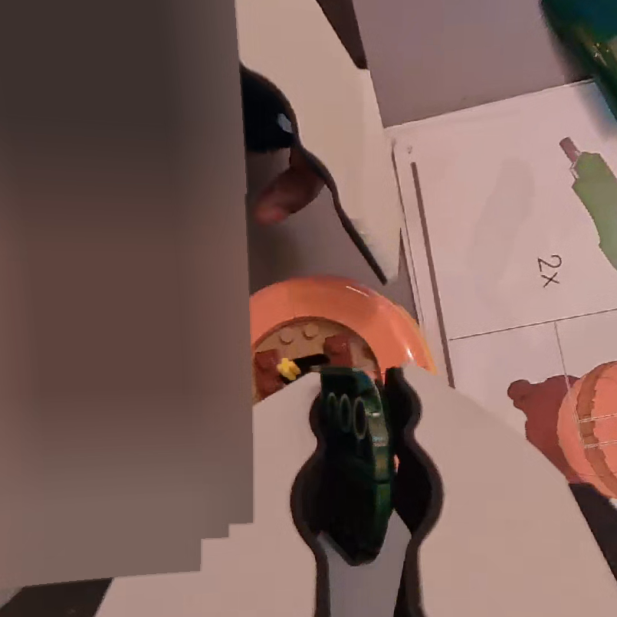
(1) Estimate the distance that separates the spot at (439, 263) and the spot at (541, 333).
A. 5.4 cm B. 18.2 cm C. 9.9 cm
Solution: A
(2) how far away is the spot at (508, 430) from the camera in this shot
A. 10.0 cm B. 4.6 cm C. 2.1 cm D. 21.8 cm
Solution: A
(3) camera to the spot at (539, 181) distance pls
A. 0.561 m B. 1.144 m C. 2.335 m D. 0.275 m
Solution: D
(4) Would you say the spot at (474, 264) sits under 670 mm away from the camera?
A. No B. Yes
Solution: B
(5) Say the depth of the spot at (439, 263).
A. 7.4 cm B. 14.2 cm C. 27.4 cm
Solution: C
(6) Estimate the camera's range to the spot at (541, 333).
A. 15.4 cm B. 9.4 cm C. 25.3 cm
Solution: C
